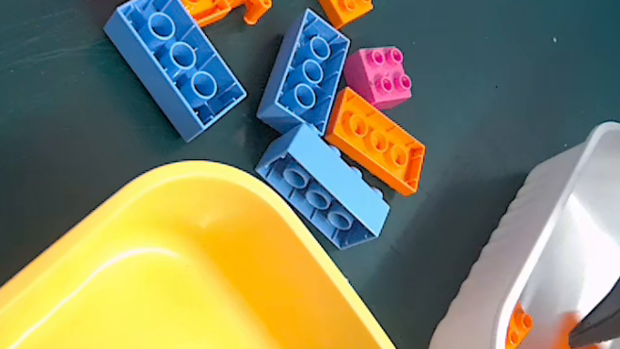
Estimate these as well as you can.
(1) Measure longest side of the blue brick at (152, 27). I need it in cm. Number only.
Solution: 7
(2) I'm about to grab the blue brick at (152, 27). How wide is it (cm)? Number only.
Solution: 4
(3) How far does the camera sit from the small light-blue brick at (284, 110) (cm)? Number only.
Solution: 32
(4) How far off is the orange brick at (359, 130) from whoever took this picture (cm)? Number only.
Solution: 36
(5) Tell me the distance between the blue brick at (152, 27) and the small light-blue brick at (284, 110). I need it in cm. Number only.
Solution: 7
